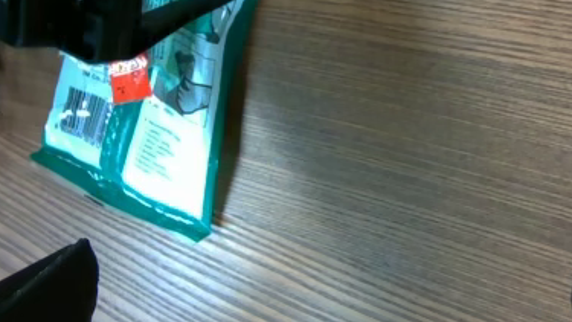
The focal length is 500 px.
how far in front of the tool tip is the red packet at (x=131, y=80), along the approach
Use cm. No need to be exact. Format: JSON
Answer:
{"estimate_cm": 17}
How much left-right adjustment before the fingers are lined up with the package at (x=134, y=150), in cm? No need to be exact. Format: JSON Count right as positive.
Answer:
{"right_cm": -12}
i need the depth for the package at (x=134, y=150)
Use cm. No need to be exact. Format: JSON
Answer:
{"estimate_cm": 30}
How far should you strafe to line up with the red packet at (x=131, y=80), in cm? No need to be exact. Format: JSON Use signs: + is right.
Answer:
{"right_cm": -11}
